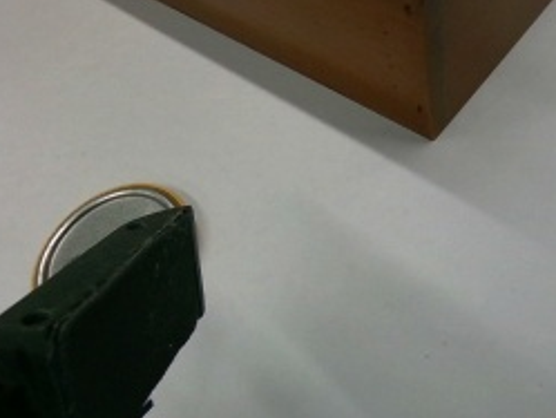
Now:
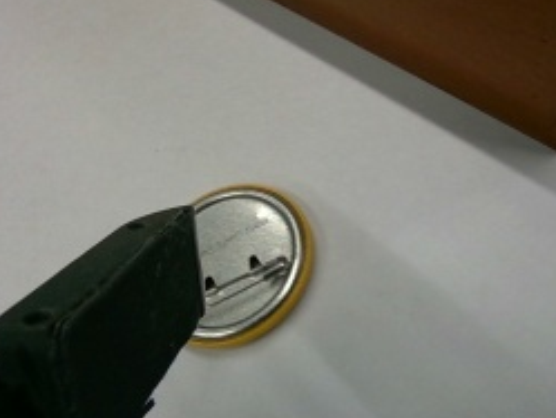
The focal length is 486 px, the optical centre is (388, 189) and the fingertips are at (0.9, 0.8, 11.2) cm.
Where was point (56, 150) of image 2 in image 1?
out of view
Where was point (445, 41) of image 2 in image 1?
[315, 39]
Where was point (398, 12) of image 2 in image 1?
[273, 14]
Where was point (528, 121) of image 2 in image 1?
[398, 112]
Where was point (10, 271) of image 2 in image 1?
out of view
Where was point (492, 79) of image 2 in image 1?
[360, 73]
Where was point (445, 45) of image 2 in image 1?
[316, 43]
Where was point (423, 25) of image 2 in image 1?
[294, 25]
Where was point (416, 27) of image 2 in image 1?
[290, 28]
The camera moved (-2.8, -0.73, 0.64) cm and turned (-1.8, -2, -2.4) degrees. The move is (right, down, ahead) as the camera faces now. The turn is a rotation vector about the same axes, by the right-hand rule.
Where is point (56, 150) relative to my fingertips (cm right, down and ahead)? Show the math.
Same point in image 1: out of view, so can't triangulate
Estimated depth ≈ 15.6 cm
Right of the camera ≈ -10.8 cm
Down from the camera ≈ -1.2 cm
From the fingertips = (right, down, depth) - fingertips = (-10.8, -1.2, 15.6) - (0.9, 0.8, 11.2) = (-11.7, -2.0, 4.4) cm
If I closed now, would that point be between the fingertips? no
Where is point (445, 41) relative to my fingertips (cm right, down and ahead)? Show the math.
Same point in image 1: (315, 39)
Lens distortion: small
Corrected for the turn = (315, 39) rotated by (1.8, 2, 2.4) degrees = (338, 20)
Disparity in x = 338 - 445 = -107 px
Pixels from centre = 338 - 388 = -50 px
Depth = (focal length * move right - pixels from centre * move ahead) / disparity = (486 * (-2.8) - (-50) * 0.64) / (-107) = (-1360.8 - (-32)) / (-107) = -1328.8 / (-107) = 12.4 cm
Right of the camera = (x - centre x) * depth / focal length = (445 - 388) * 12.4 / 486 = 1.5 cm
Down from the camera = (y - centre y) * depth / focal length = (41 - 189) * 12.4 / 486 = -3.8 cm
From the fingertips = (right, down, depth) - fingertips = (1.5, -3.8, 12.4) - (0.9, 0.8, 11.2) = (0.6, -4.6, 1.2) cm
If I closed now, would that point be between the fingertips? no
